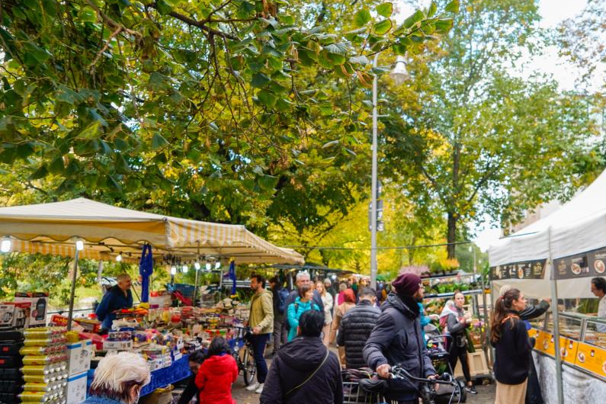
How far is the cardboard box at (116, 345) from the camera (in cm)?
717.2
